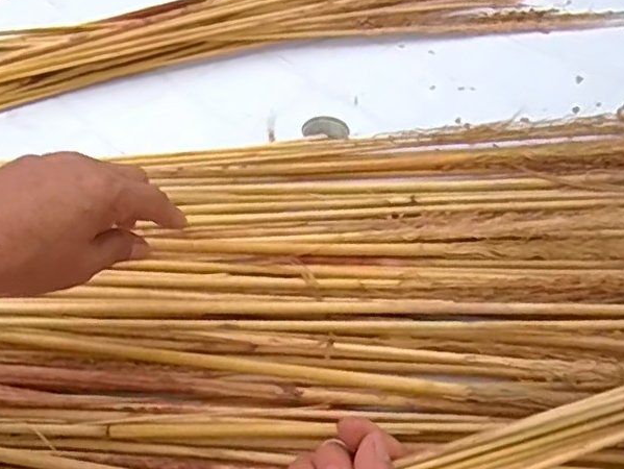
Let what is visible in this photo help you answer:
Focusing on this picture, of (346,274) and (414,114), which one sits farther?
(414,114)

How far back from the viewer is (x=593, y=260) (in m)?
0.50

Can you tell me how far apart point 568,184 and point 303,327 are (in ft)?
0.84

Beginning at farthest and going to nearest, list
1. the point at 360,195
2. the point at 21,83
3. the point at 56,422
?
the point at 21,83, the point at 360,195, the point at 56,422

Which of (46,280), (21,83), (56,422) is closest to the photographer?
(46,280)

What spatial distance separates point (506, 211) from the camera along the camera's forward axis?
1.645 ft

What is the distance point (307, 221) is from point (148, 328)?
0.15m

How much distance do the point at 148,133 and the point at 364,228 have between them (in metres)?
0.24

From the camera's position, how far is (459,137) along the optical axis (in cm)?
56.8

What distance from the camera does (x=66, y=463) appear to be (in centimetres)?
35.5

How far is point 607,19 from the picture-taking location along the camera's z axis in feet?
2.46

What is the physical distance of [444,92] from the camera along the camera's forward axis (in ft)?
2.14

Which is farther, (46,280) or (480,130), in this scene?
(480,130)

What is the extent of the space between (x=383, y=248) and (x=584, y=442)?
185 mm

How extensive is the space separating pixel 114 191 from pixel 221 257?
16.4 cm

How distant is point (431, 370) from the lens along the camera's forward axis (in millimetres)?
404

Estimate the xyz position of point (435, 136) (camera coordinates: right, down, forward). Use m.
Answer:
(0.103, -0.084, 0.569)

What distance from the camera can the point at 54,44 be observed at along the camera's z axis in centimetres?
60.5

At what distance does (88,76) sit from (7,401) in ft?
1.20

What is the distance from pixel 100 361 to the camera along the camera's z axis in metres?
0.41

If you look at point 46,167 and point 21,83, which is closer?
point 46,167

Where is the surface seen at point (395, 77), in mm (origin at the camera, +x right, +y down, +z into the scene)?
(80, -155, 657)

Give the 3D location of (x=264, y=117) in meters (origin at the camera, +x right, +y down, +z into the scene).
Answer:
(-0.046, -0.110, 0.609)
